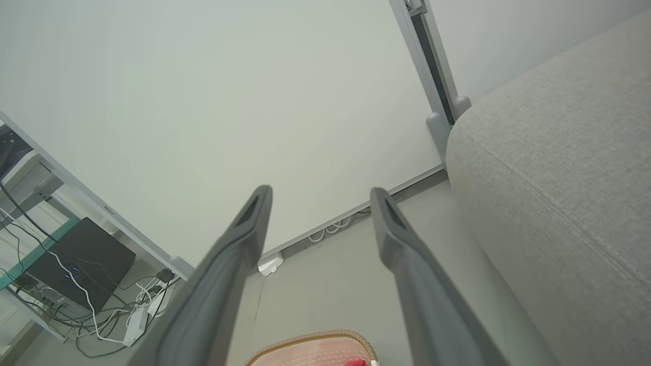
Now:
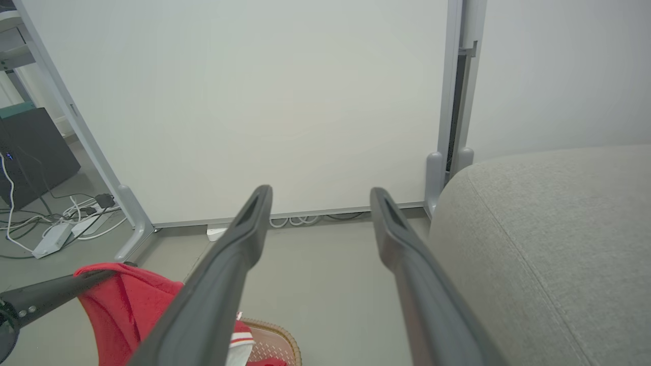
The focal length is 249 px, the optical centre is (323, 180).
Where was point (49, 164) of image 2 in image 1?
[109, 263]
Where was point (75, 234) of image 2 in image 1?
[152, 313]
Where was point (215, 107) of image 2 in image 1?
[219, 159]
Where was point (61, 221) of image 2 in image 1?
[136, 307]
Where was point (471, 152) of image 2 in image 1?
[466, 99]
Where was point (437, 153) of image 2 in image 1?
[434, 114]
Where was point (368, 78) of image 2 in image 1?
[338, 76]
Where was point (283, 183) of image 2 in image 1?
[304, 200]
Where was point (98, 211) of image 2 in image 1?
[163, 287]
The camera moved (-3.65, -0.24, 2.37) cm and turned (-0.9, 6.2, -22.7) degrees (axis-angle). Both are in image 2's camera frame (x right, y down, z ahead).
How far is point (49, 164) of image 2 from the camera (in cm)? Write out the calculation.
In image 1: (109, 263)
Lens distortion: too large to triangulate
Depth ≈ 144.6 cm
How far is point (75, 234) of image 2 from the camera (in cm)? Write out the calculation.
In image 1: (152, 313)
Lens distortion: too large to triangulate
Depth ≈ 98.7 cm
